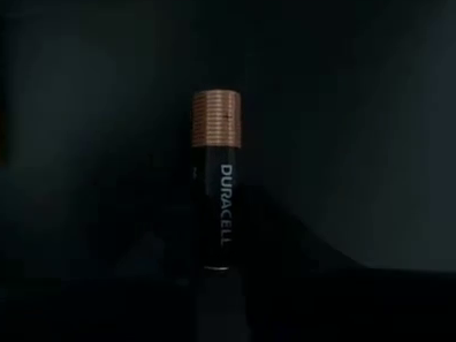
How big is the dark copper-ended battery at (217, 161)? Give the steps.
True span ≈ 4.8 cm
Edge pixels: (217, 90), (217, 268)
Span in pixels = 268 - 90 = 178 px
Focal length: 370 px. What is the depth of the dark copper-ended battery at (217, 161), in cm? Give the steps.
Depth = focal length · true span / span in pixels = 370 · 4.8 / 178 = 10.0 cm
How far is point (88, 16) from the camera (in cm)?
12.7
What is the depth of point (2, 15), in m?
0.123
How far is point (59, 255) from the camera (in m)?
0.117
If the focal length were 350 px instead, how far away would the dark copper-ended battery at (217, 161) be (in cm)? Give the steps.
Depth = focal length · true span / span in pixels = 350 · 4.8 / 178 = 9.4 cm
